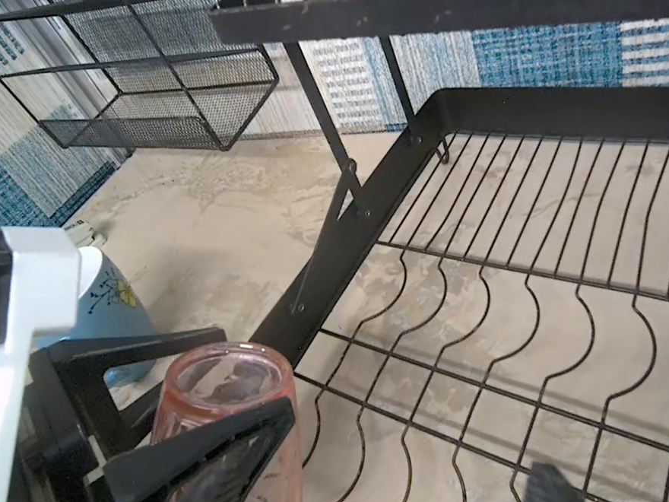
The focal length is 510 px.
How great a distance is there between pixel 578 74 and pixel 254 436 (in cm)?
44.9

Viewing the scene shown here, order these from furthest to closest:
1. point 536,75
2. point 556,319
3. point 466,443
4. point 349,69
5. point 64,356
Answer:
point 349,69 → point 536,75 → point 556,319 → point 466,443 → point 64,356

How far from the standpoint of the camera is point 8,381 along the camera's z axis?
187 mm

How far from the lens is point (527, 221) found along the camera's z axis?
424 mm

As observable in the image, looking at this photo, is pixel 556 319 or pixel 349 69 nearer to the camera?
pixel 556 319

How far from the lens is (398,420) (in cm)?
35.5

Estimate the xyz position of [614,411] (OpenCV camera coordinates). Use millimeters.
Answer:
(169, 89, 302)

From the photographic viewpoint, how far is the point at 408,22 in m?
0.214

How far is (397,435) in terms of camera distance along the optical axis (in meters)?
0.352

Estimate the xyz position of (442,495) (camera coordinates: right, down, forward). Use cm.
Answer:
(6.7, 13.6, 31.6)

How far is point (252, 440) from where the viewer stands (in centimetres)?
24.1

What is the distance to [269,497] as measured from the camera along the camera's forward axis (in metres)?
0.267

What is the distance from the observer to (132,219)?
0.710m

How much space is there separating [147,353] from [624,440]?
0.879 ft

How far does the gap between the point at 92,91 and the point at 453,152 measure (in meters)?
0.596

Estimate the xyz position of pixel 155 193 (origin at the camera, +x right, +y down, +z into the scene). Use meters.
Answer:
(-0.246, -0.078, 0.737)

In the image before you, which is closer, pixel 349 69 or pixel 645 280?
pixel 645 280

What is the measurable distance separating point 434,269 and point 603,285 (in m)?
0.133

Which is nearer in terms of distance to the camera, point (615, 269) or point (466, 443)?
point (466, 443)

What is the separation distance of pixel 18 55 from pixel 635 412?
88.1 centimetres

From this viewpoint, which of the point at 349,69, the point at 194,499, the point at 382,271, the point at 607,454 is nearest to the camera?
the point at 194,499

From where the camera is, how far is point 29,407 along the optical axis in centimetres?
23.2

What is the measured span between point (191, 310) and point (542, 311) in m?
0.339
